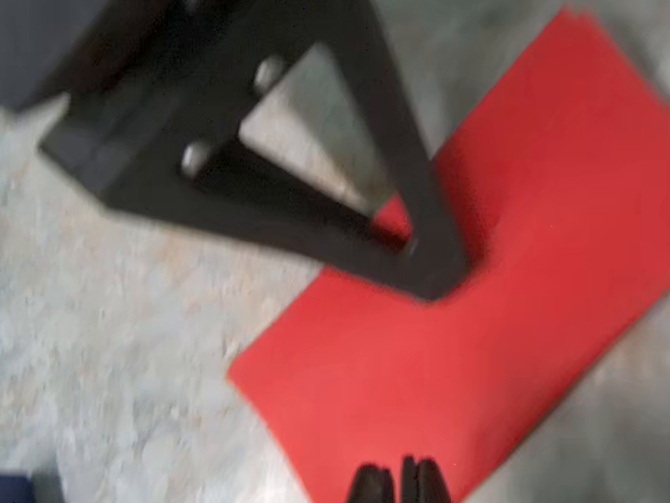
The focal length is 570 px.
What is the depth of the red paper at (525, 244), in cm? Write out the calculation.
Physical size ~ 11.8 cm
Edges: (300, 477), (663, 102)
Size in pixels = sqrt((663 - 300)**2 + (477 - 102)**2) = 522 px
Distance from the camera = focal length * physical size / size in pixels = 570 * 11.8 / 522 = 12.9 cm
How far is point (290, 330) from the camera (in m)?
0.15
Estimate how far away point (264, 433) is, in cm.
14.6
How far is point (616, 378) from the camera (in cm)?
11.7
